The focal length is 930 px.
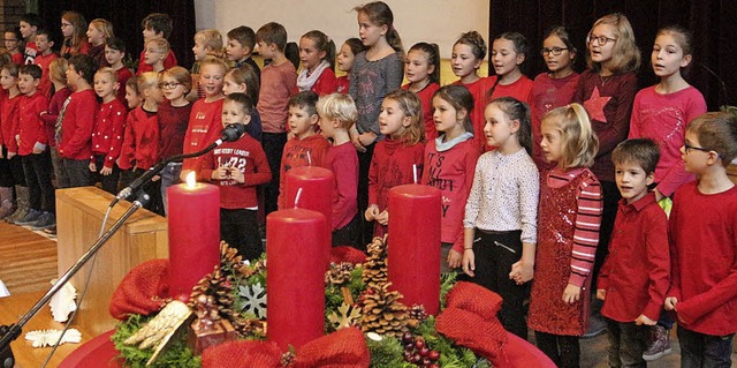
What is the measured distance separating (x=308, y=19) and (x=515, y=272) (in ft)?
11.9

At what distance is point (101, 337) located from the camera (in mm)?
1374

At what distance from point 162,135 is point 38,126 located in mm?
1649

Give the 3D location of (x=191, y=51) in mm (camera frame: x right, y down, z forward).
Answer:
(-1396, -1046, 7348)

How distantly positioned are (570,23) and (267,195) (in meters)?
1.82

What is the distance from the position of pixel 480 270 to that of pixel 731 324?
827mm

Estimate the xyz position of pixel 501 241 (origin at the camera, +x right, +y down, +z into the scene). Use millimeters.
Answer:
(435, 188, 3043)

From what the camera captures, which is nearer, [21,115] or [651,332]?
[651,332]

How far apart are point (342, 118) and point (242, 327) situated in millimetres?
2506

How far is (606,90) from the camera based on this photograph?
3457 mm

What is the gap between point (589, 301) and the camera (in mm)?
2945

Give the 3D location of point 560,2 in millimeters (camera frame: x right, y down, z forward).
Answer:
(945, -891, 4586)

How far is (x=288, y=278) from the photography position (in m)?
1.10

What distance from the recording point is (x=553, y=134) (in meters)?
2.88

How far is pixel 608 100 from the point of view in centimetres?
344

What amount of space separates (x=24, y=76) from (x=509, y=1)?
10.1ft

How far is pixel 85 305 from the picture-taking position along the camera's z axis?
7.70 feet

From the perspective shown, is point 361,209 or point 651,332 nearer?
point 651,332

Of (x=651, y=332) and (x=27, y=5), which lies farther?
(x=27, y=5)

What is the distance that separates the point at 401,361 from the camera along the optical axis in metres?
1.15

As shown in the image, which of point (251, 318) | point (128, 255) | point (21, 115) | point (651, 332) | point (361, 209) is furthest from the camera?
point (21, 115)

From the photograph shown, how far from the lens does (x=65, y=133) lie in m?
5.34

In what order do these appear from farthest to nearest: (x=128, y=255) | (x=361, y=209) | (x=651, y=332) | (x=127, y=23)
(x=127, y=23) > (x=361, y=209) > (x=651, y=332) > (x=128, y=255)
